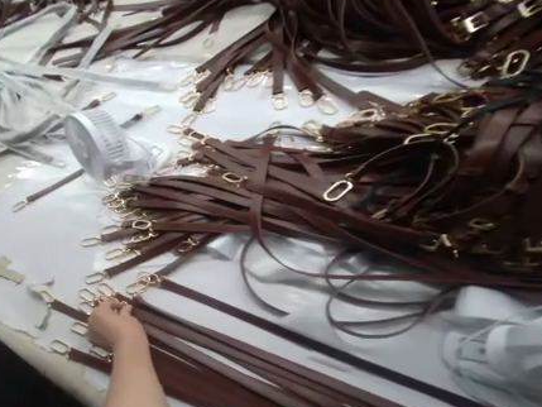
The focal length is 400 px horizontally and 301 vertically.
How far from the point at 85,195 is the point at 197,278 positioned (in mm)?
385

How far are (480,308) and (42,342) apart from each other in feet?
2.129

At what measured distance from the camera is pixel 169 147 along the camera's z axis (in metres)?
0.870

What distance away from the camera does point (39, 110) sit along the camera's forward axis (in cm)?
104.8

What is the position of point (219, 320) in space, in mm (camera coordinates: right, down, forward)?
(-72, 239, 602)

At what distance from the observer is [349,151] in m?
0.772

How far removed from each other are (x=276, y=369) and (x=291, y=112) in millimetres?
632

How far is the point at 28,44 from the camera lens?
4.200 ft

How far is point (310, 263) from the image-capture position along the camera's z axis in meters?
0.647

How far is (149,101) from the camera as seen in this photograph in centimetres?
98.2

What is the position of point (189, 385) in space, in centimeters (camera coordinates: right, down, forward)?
(-10.7, 35.4, 53.9)

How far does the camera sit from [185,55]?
42.10 inches

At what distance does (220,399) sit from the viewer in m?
0.526

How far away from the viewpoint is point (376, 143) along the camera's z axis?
0.757m

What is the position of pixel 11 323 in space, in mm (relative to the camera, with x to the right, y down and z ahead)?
(-484, 305, 630)
